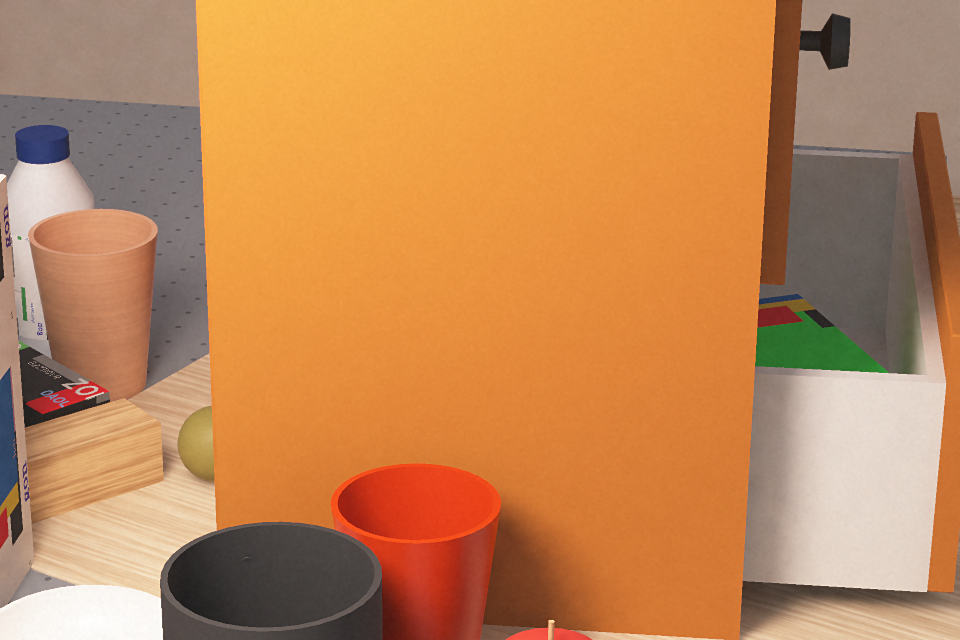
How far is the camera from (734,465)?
3.684ft

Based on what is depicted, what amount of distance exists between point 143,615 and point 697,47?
0.364m

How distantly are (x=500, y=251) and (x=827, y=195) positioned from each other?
0.371 metres

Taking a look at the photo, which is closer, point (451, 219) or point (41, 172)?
point (451, 219)

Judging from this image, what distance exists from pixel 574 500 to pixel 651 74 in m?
0.207

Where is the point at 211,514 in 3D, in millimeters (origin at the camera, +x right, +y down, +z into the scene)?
(-137, 99, 1268)

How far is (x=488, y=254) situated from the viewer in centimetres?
109.5

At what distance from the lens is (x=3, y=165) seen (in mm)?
1738

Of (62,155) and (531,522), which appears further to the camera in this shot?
(62,155)

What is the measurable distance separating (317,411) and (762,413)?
0.204 m

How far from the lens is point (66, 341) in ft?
4.501

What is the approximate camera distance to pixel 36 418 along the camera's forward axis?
1294 mm

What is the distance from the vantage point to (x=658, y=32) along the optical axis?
3.432 ft

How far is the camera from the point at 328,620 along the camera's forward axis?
0.988 m

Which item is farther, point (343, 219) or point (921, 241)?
point (921, 241)

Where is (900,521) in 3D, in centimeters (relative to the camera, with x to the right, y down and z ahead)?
(19.5, 9.4, 115.5)

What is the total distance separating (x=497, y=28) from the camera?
105.3 cm
